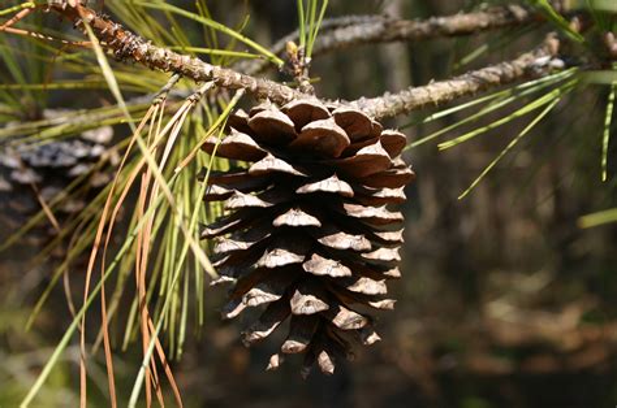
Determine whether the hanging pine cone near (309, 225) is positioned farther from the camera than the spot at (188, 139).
no
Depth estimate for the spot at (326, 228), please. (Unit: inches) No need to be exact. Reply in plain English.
The depth of the spot at (326, 228) is 16 in.
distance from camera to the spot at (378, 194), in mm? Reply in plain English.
In camera coordinates, the spot at (378, 194) has a depth of 410 mm.
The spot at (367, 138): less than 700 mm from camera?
yes
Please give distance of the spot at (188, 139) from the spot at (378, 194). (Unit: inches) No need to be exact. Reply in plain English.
Measured in 3D, the distance from the spot at (188, 139) to the spot at (378, 194) is 5 in.
